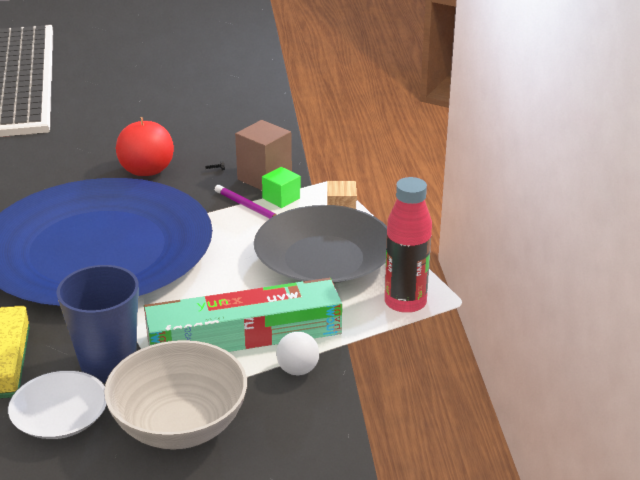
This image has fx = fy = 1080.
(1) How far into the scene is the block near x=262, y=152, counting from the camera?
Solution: 131.6 cm
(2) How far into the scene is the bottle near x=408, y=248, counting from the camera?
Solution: 109.3 cm
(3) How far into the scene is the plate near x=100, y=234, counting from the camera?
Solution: 125.6 cm
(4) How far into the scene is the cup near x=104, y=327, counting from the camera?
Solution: 99.9 cm
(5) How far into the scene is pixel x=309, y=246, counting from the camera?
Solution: 123.5 cm
